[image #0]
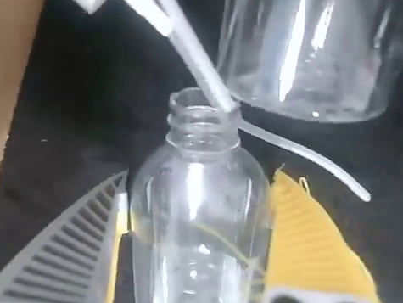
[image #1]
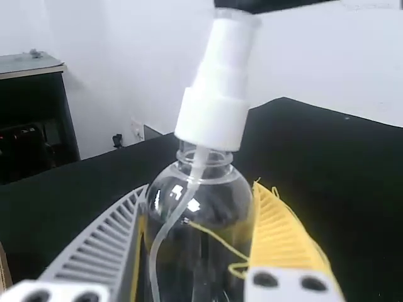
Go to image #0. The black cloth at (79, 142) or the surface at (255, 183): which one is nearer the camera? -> the surface at (255, 183)
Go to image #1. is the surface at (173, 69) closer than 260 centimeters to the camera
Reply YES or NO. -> YES
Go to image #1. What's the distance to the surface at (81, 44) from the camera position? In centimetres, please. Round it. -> about 146 centimeters
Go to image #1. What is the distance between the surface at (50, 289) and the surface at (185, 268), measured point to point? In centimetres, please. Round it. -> about 5 centimeters
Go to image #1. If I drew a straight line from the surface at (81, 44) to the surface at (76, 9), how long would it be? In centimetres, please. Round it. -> about 16 centimeters
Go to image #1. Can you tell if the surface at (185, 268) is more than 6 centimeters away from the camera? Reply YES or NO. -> YES
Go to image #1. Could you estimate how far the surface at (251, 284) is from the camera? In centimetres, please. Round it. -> about 7 centimeters
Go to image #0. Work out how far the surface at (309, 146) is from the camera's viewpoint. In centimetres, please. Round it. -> about 16 centimeters
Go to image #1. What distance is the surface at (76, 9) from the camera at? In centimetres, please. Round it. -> about 140 centimeters
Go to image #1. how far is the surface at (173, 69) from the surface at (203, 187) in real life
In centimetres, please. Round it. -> about 102 centimeters
